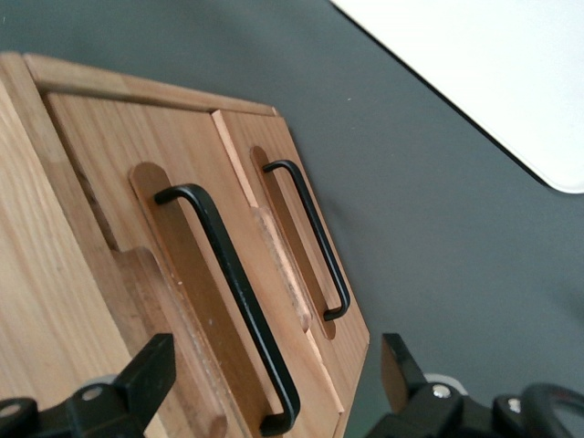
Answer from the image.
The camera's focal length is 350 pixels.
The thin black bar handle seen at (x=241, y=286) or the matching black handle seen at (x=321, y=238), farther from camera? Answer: The matching black handle is farther.
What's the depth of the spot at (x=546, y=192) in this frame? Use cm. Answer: The depth is 38.0cm.
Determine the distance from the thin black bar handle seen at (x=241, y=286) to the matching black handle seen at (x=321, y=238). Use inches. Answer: Close to 5.8in.
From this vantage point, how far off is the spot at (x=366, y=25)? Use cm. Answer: Looks like 39.9cm.
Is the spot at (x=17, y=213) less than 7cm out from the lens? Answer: no
